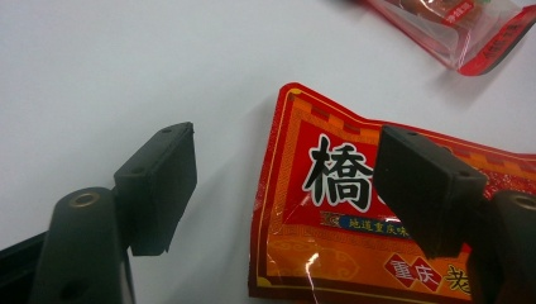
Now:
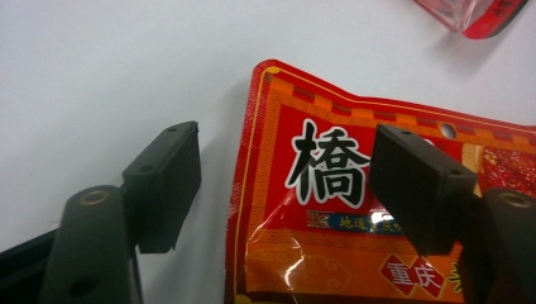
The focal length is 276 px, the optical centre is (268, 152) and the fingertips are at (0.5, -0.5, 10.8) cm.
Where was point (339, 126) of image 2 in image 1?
[349, 143]
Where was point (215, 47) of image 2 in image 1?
[245, 71]
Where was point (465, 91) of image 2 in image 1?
[461, 121]
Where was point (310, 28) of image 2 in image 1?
[325, 60]
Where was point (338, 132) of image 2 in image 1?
[348, 147]
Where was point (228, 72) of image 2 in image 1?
[254, 92]
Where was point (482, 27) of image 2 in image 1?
[474, 66]
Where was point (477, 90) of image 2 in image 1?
[471, 121]
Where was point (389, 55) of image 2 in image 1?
[394, 86]
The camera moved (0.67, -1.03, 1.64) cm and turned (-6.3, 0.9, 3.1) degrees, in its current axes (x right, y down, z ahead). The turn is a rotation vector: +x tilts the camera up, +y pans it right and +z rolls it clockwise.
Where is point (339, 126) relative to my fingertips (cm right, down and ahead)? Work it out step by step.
Same point in image 1: (349, 143)
Lens distortion: small
Without the rotation = (349, 143) rotated by (6.3, -0.9, -3.1) degrees = (344, 108)
Disparity in y = 108 - 126 = -18 px
Pixels from centre = 108 - 152 = -44 px
Depth = (focal length * move down - pixels from centre * move ahead) / disparity = (276 * (-1.03) - (-44) * 1.64) / (-18) = (-284.28 - (-72.16)) / (-18) = -212.12 / (-18) = 11.8 cm
Right of the camera = (x - centre x) * depth / focal length = (339 - 268) * 11.8 / 276 = 3.0 cm
Down from the camera = (y - centre y) * depth / focal length = (126 - 152) * 11.8 / 276 = -1.1 cm
Offset = (right, down, depth) - fingertips = (3.0, -1.1, 11.8) - (0.5, -0.5, 10.8) = (2.5, -0.6, 1.0) cm
Is that point where the fingertips would close? maybe
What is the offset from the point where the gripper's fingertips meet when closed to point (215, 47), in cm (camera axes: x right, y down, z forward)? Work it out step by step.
Same point in image 1: (245, 71)
Lens distortion: small
Without the rotation = (245, 71) rotated by (6.3, -0.9, -3.1) degrees = (234, 38)
Disparity in x = 234 - 215 = 19 px
Pixels from centre = 234 - 268 = -34 px
Depth = (focal length * move right - pixels from centre * move ahead) / disparity = (276 * 0.67 - (-34) * 1.64) / 19 = (184.92 - (-55.76)) / 19 = 240.68 / 19 = 12.7 cm
Right of the camera = (x - centre x) * depth / focal length = (215 - 268) * 12.7 / 276 = -2.4 cm
Down from the camera = (y - centre y) * depth / focal length = (47 - 152) * 12.7 / 276 = -4.8 cm
Offset = (right, down, depth) - fingertips = (-2.4, -4.8, 12.7) - (0.5, -0.5, 10.8) = (-2.9, -4.3, 1.9) cm
Is that point where the fingertips would close? no
